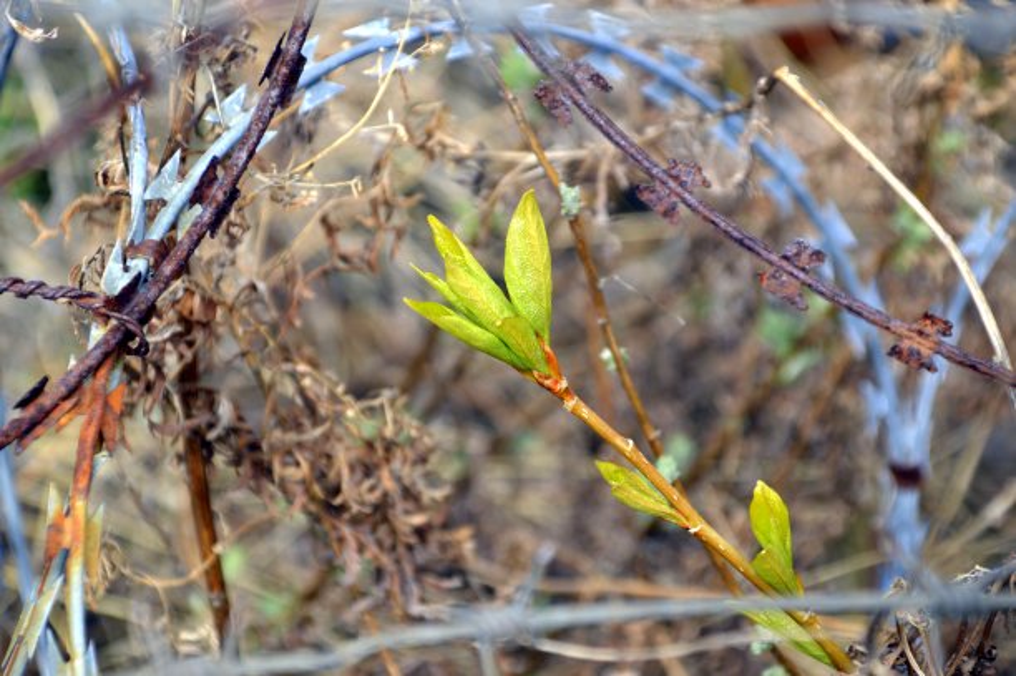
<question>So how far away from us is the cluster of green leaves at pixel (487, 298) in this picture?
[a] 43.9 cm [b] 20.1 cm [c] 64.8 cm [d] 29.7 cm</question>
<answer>a</answer>
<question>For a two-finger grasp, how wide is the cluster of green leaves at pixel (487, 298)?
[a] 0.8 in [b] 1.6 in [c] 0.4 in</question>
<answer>b</answer>
